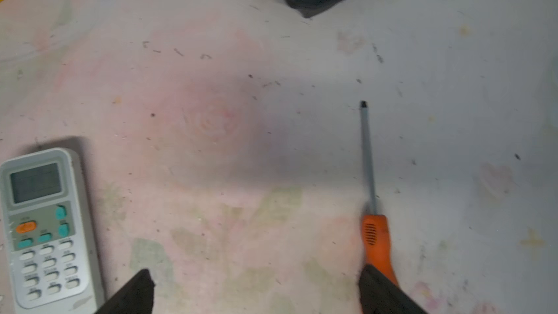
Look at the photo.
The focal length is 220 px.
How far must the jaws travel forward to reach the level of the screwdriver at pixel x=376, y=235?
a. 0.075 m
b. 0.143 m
a
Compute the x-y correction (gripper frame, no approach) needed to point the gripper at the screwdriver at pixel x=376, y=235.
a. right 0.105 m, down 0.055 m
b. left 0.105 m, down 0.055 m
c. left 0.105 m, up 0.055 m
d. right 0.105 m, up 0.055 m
a
